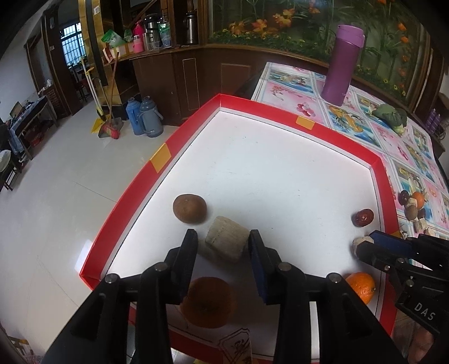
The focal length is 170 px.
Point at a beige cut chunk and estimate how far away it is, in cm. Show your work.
Location: (227, 242)
Edges: (209, 228), (244, 248)
Apparent size = sqrt((244 - 209)^2 + (248 - 228)^2) = 40 px
Actual size: about 2.7 cm
Distance from the camera = focal length * actual size / apparent size = 170 * 2.7 / 40 = 11.5 cm
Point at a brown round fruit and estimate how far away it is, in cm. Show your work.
Location: (189, 208)
Edges: (173, 209), (207, 209)
Apparent size = 207 - 173 = 34 px
Actual size: about 2.6 cm
Distance from the camera = focal length * actual size / apparent size = 170 * 2.6 / 34 = 13.0 cm
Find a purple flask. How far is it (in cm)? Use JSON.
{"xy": [343, 64], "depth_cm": 23.6}
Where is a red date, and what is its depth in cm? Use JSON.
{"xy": [362, 218], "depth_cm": 12.9}
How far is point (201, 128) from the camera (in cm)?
20.3
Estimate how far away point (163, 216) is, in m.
0.139
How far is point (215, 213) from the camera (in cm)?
14.3
